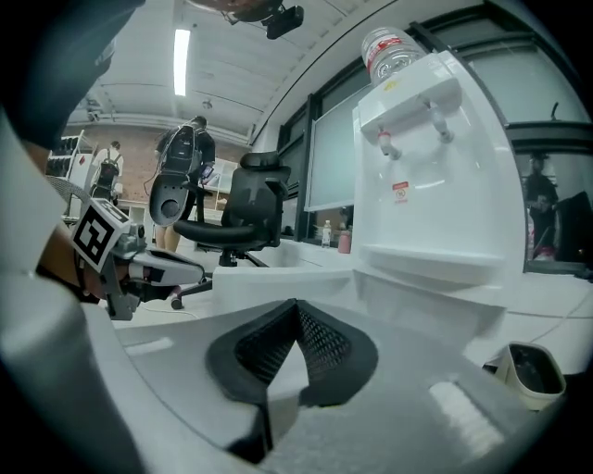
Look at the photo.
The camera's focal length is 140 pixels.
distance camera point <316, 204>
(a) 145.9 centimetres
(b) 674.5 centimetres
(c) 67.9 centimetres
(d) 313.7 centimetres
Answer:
(a) 145.9 centimetres
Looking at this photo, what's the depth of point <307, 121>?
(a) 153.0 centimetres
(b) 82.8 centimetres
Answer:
(a) 153.0 centimetres
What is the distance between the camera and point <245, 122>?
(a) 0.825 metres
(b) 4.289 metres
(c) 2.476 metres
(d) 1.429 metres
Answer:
(c) 2.476 metres
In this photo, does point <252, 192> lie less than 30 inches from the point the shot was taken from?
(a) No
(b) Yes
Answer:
(a) No
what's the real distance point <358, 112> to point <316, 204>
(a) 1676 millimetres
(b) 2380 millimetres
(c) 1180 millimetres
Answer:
(c) 1180 millimetres
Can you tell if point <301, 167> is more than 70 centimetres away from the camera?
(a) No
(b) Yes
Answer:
(b) Yes
